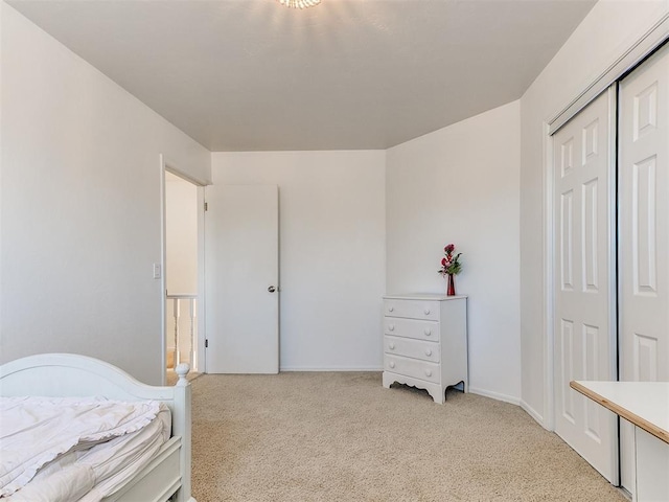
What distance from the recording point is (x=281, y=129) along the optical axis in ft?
11.4

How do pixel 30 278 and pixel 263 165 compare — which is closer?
pixel 30 278

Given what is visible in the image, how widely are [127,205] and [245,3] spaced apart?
155cm

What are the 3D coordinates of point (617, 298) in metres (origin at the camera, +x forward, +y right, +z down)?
(1.81, 1.32, 0.22)

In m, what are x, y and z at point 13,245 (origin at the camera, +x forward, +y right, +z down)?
(1.78, -1.47, -0.03)

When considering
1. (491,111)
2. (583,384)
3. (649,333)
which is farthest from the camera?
(491,111)

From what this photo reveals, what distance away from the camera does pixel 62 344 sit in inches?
81.0

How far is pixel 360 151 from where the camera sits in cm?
410

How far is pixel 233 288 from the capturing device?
157 inches

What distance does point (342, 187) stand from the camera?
13.5 ft

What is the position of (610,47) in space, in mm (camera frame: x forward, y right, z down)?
(1742, 1236, -909)

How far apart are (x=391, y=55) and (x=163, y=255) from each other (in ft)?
7.23

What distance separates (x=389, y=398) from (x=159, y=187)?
2.46 metres

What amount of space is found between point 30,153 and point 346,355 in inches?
122

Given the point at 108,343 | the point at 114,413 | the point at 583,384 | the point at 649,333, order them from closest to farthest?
1. the point at 583,384
2. the point at 114,413
3. the point at 649,333
4. the point at 108,343

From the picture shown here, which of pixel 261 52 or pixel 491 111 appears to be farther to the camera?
pixel 491 111

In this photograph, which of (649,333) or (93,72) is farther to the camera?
(93,72)

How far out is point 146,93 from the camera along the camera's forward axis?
2699 millimetres

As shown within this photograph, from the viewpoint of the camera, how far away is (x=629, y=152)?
1727mm

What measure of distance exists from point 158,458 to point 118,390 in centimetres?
30

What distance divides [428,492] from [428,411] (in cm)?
104

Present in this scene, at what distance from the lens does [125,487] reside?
1.15 meters

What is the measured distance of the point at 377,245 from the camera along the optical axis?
13.4 feet
